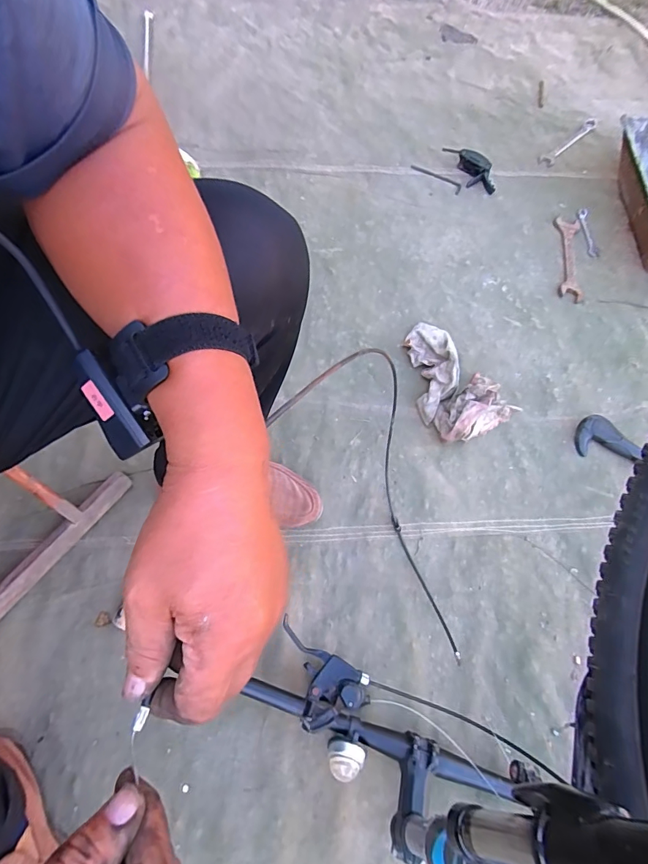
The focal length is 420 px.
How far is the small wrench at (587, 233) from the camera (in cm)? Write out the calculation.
Opposite edges: (580, 209), (594, 258)
Real span across the view ≈ 11.7 cm
Span in the image = √((594 − 580)² + (258 − 209)²) = 51 px
Distance from the camera = focal length × real span ÷ span in the image = 420 × 11.7 ÷ 51 = 96.4 cm
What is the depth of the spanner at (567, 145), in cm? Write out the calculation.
Opposite edges: (543, 164), (597, 120)
Real span across the view ≈ 18.0 cm
Span in the image = √((597 − 543)² + (164 − 120)²) = 70 px
Distance from the camera = focal length × real span ÷ span in the image = 420 × 18.0 ÷ 70 = 108.0 cm
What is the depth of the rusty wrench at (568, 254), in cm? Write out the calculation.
Opposite edges: (572, 221), (575, 303)
Real span across the view ≈ 18.0 cm
Span in the image = √((575 − 572)² + (303 − 221)²) = 82 px
Distance from the camera = focal length × real span ÷ span in the image = 420 × 18.0 ÷ 82 = 92.2 cm
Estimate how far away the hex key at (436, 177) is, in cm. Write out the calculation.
Opposite edges: (411, 165), (459, 192)
Real span across the view ≈ 13.6 cm
Span in the image = √((459 − 411)² + (192 − 165)²) = 55 px
Distance from the camera = focal length × real span ÷ span in the image = 420 × 13.6 ÷ 55 = 103.9 cm
